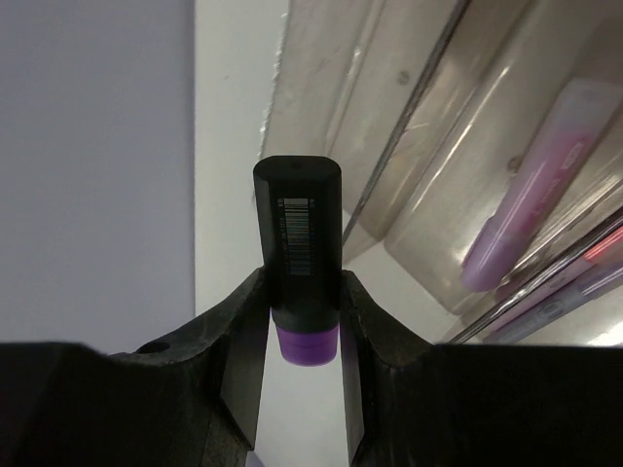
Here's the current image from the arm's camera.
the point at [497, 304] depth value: 22 centimetres.
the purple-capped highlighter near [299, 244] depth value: 12 centimetres.
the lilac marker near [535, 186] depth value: 17 centimetres.
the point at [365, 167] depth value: 26 centimetres.
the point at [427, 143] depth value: 22 centimetres.
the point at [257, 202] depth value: 11 centimetres.
